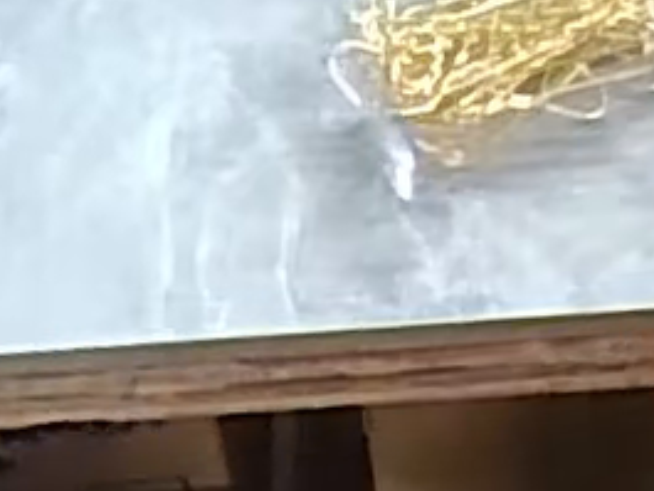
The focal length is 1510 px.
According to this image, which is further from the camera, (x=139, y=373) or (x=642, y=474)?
(x=642, y=474)

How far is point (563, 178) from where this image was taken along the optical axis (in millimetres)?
324

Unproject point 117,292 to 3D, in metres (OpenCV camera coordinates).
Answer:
(-0.043, 0.010, 0.319)

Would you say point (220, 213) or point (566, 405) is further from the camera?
point (566, 405)

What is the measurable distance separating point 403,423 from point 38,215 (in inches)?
20.98

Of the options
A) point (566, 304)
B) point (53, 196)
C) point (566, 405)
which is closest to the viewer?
point (566, 304)

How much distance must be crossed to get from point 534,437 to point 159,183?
57.7 cm

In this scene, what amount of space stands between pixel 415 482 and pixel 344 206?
55.5 centimetres

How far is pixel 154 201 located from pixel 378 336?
5.9cm

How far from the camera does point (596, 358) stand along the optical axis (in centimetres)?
31.0

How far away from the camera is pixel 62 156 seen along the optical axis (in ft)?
1.120

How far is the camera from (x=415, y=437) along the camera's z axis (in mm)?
849

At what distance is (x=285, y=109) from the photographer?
1.123 feet

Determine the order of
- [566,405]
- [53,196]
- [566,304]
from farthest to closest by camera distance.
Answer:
[566,405] → [53,196] → [566,304]

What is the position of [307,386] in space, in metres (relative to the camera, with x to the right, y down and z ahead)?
(-0.004, 0.029, 0.316)

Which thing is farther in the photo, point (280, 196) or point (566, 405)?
point (566, 405)

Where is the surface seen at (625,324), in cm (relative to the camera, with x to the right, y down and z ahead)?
(6.1, 1.6, 30.7)

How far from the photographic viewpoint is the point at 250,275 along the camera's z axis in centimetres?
31.6

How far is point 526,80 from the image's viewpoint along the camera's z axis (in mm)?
325

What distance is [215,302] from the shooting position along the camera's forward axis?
1.026ft

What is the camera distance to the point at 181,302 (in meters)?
0.314

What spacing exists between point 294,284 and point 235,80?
2.34 inches
